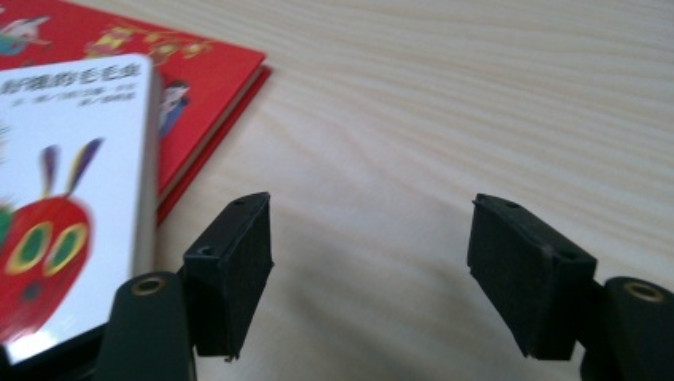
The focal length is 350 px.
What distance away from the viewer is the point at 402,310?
110 mm

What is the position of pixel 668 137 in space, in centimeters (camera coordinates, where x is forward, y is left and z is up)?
(13.7, -13.2, 2.1)

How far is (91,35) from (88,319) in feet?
0.48

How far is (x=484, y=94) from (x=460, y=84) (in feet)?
0.04

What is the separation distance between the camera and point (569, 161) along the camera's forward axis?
134 millimetres

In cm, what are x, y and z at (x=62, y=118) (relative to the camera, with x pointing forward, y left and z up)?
(12.6, 10.1, 2.6)

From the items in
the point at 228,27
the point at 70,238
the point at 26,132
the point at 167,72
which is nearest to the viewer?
the point at 70,238

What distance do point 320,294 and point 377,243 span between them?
26 mm

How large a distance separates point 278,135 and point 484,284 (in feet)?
0.32

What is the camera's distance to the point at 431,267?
116mm

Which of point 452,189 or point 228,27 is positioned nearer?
point 452,189

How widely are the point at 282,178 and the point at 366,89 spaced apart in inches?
2.30

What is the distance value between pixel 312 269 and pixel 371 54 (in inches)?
4.31

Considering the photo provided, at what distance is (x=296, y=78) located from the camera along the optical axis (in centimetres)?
16.4

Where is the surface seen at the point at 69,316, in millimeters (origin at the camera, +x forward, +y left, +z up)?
(91, 71, -34)

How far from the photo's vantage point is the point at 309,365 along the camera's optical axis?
0.339ft

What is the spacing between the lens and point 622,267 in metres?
0.11

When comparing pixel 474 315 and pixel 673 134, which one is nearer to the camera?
pixel 474 315

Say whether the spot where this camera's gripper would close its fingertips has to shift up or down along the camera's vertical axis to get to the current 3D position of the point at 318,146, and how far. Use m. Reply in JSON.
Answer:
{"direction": "up", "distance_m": 0.025}

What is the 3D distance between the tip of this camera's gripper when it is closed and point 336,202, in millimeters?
20

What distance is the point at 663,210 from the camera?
122 millimetres

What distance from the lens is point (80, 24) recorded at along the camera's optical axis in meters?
0.17

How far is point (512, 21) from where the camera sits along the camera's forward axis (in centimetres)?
17.6

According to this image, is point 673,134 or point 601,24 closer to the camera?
point 673,134

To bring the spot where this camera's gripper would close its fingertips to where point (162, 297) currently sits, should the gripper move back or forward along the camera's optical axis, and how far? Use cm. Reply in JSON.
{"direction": "back", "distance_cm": 5.4}

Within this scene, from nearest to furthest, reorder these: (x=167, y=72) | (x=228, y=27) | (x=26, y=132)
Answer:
1. (x=26, y=132)
2. (x=167, y=72)
3. (x=228, y=27)

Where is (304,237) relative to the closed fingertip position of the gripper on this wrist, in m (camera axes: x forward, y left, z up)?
(0.012, 0.020, -0.010)
